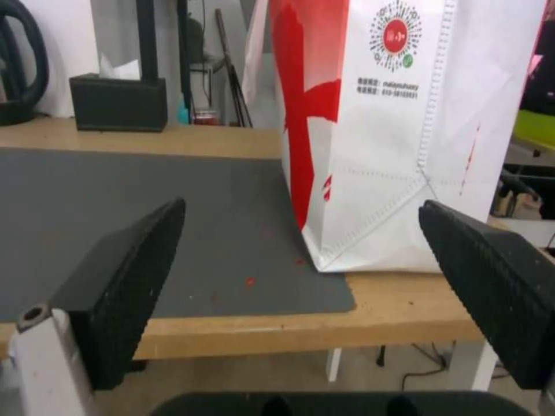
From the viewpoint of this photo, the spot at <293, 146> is 343mm away.
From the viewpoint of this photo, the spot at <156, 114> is 733mm away.
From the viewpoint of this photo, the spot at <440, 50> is 254mm away.
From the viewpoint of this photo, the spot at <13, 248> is 312mm away.
